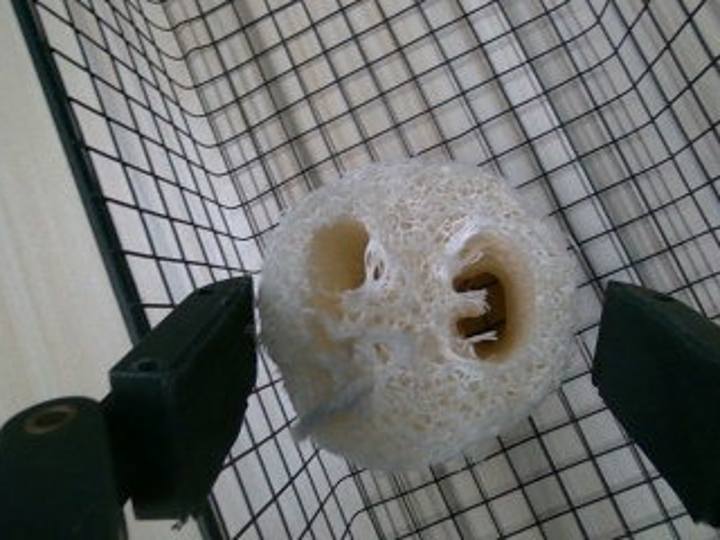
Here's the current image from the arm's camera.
pale loofah slice visible: yes
point (x=221, y=185) depth value (centimetres): 19.0
distance camera to point (x=199, y=187) (centimetres): 18.4
